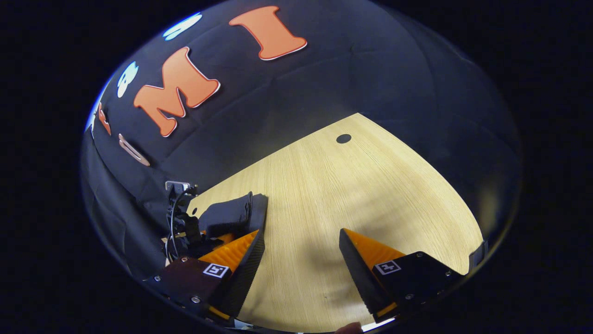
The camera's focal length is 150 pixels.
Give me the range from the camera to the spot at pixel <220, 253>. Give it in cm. 9.5 centimeters
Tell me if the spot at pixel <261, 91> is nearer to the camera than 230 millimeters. no
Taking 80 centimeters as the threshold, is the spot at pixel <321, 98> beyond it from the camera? no
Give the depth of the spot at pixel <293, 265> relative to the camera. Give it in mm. 266 millimeters
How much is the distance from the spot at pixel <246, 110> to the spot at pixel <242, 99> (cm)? 5.0 centimeters
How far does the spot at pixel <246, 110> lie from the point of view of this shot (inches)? 18.6 inches
